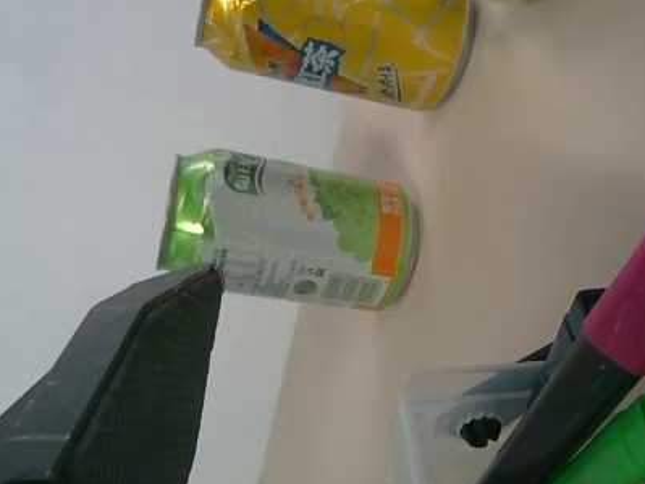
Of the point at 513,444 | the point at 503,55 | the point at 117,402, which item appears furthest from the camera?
the point at 503,55

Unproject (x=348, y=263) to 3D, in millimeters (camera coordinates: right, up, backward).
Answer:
(11, -9, -269)

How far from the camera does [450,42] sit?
25.1cm

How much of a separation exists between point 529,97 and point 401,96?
7.5 cm

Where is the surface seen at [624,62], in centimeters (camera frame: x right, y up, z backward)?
(7.8, 4.7, -15.8)

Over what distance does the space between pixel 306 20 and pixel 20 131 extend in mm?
407

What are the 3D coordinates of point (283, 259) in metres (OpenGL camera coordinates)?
(-0.015, -0.007, -0.265)

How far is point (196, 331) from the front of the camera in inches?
3.61

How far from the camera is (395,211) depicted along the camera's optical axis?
0.27 meters

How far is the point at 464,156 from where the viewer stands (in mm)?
250

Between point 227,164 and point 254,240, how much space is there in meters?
0.03

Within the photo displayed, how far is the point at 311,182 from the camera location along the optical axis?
0.27 metres

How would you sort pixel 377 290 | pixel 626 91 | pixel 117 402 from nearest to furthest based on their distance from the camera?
pixel 117 402
pixel 626 91
pixel 377 290

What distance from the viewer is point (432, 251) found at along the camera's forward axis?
266 millimetres

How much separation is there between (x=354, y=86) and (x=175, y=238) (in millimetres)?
96

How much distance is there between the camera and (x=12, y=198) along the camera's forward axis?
0.57m

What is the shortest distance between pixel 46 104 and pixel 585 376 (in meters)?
0.57

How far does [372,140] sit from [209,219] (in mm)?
145

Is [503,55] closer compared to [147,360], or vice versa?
[147,360]

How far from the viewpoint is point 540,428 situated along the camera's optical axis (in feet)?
0.28

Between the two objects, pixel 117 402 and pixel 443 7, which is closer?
pixel 117 402

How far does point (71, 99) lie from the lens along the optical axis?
560 millimetres

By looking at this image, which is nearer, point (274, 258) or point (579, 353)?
point (579, 353)
